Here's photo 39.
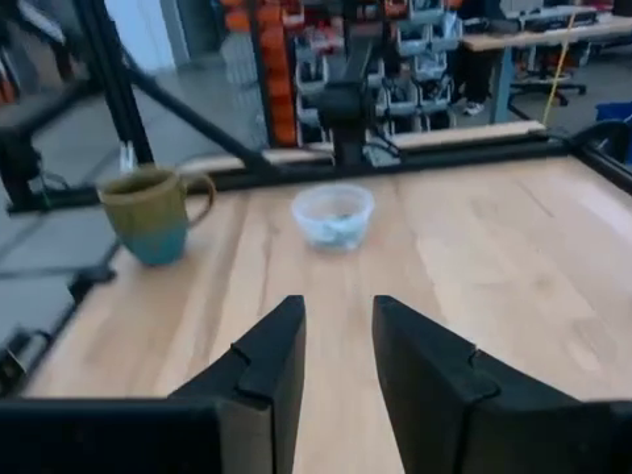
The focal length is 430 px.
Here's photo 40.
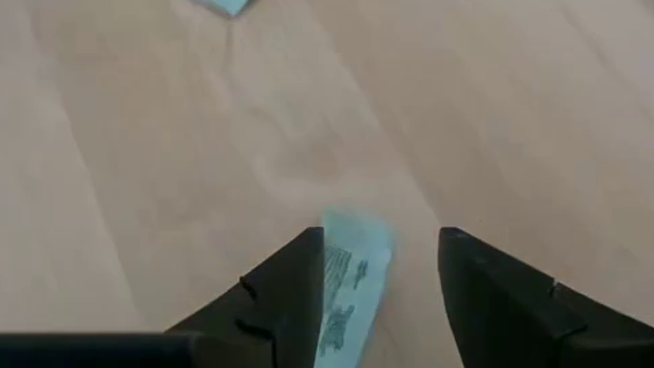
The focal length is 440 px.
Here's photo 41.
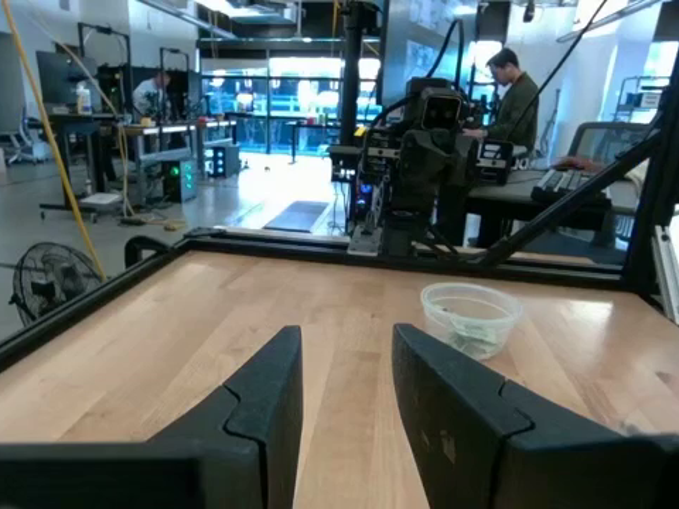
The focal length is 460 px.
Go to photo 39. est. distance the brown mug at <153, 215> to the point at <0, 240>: 2.27 metres
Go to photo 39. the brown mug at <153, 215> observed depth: 0.50 metres
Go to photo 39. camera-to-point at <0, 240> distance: 2.19 metres
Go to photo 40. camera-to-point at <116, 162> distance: 0.14 metres
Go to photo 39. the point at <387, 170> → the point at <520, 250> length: 0.27 metres
